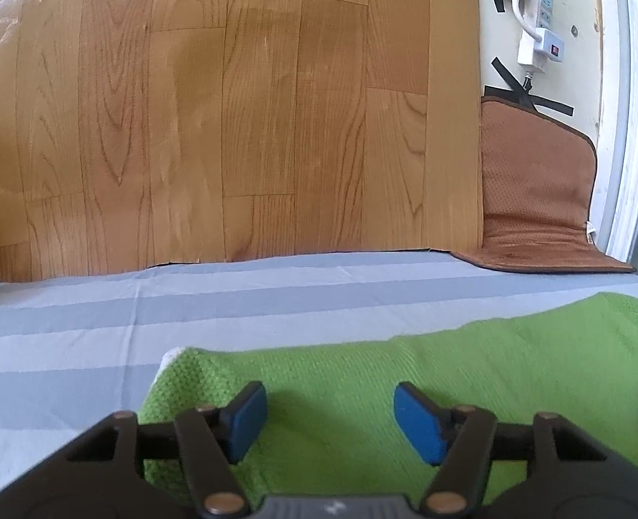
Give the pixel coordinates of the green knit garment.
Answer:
(477, 360)

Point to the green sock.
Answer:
(426, 391)

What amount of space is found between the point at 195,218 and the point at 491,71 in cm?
47.4

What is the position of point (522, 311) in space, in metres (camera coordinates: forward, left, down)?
(0.326, -0.199, 0.047)

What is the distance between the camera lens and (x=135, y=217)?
41.2 centimetres

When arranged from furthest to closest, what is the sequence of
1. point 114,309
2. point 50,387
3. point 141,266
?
point 141,266 > point 114,309 > point 50,387

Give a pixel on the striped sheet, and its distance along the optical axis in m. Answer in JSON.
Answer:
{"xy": [73, 340], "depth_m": 0.247}

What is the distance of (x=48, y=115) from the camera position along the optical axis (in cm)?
33.9

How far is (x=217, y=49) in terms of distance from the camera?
14.88 inches

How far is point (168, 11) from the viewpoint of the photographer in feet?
1.12

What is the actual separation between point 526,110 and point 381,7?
0.28 metres

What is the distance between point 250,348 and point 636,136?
764 millimetres

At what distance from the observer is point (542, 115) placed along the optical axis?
1.691 ft

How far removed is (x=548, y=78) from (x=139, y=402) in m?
0.71

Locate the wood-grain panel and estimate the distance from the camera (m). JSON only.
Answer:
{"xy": [205, 108], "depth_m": 0.399}

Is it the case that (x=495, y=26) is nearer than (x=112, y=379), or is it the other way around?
(x=112, y=379)

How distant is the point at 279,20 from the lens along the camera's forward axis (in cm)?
38.5

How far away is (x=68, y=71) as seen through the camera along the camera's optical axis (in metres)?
0.33

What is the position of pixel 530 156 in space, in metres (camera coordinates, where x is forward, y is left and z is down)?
(0.522, -0.336, -0.176)

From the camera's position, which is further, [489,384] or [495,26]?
[495,26]

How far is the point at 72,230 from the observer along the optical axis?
39.0cm
